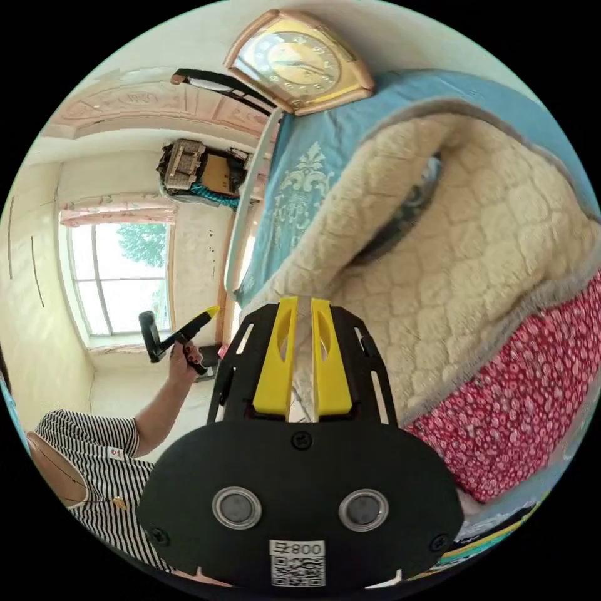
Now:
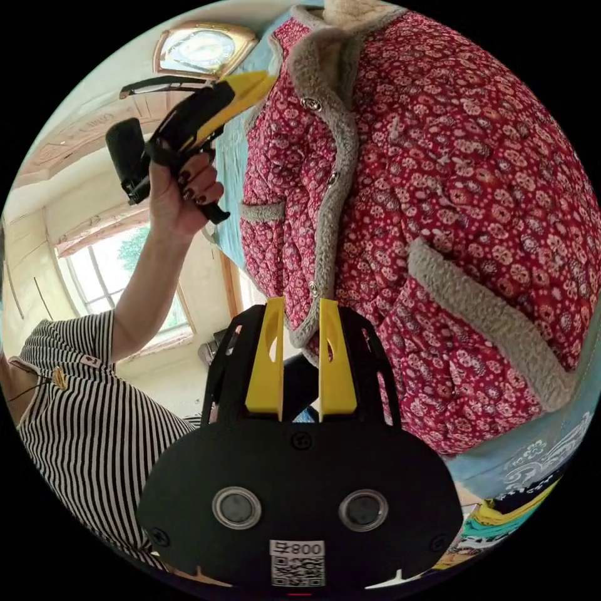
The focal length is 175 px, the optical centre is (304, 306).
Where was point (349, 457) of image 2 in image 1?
on the gripper
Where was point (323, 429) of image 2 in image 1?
on the gripper
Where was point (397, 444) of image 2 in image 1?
on the gripper
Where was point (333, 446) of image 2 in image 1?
on the gripper
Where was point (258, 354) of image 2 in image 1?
moved
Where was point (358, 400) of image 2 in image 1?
on the gripper
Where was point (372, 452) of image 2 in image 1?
on the gripper
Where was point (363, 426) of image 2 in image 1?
on the gripper
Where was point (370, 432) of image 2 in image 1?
on the gripper
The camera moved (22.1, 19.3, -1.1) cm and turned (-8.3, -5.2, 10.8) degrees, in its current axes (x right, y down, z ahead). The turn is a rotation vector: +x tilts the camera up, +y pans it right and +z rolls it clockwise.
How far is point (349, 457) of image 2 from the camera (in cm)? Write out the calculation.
Same point in image 1: it moves with the camera, so can't triangulate
Estimated depth ≈ 3.9 cm
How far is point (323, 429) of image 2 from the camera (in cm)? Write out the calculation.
Same point in image 1: it moves with the camera, so can't triangulate
Estimated depth ≈ 4.8 cm
